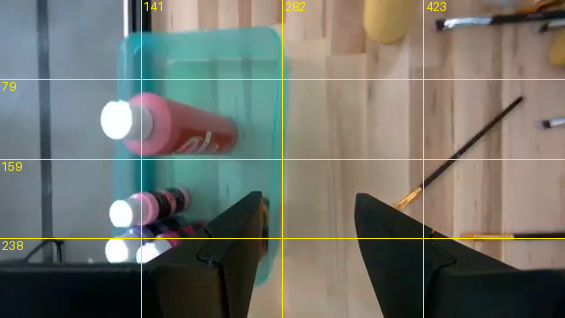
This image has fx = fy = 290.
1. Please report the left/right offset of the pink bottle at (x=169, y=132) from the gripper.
10.1 cm left
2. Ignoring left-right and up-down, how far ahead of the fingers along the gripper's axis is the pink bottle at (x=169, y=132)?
Approx. 12.1 cm
